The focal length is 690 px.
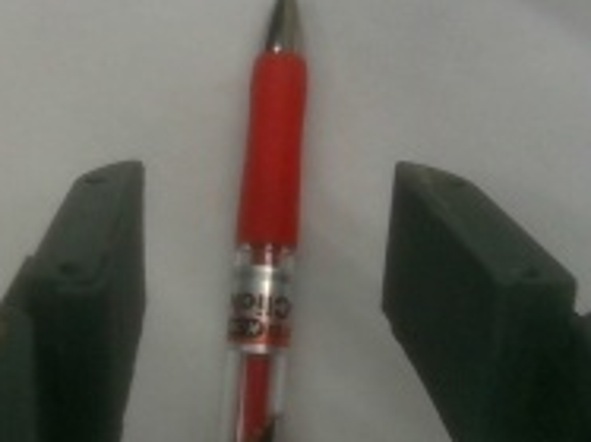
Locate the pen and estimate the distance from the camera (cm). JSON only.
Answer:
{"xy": [270, 121], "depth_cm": 13.4}

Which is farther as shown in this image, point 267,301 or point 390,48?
point 390,48

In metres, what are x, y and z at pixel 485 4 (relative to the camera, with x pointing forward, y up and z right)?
(0.152, 0.047, 0.041)

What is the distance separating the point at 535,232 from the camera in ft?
0.468

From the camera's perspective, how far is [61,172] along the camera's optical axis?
14.1 cm

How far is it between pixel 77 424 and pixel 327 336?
0.232 feet

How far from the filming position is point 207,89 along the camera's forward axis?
0.146 metres

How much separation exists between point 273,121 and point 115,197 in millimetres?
53

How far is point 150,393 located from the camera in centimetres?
13.4

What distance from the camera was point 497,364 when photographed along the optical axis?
0.076m

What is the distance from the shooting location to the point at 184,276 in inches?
5.44

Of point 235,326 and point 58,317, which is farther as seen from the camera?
point 235,326

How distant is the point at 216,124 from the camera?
0.145 meters

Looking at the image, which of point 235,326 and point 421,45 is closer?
point 235,326

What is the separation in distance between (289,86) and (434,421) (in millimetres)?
69

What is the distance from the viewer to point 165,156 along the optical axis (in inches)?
5.63

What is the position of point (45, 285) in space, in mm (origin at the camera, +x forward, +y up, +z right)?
(69, -7, -26)

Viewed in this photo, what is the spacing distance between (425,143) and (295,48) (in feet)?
0.109
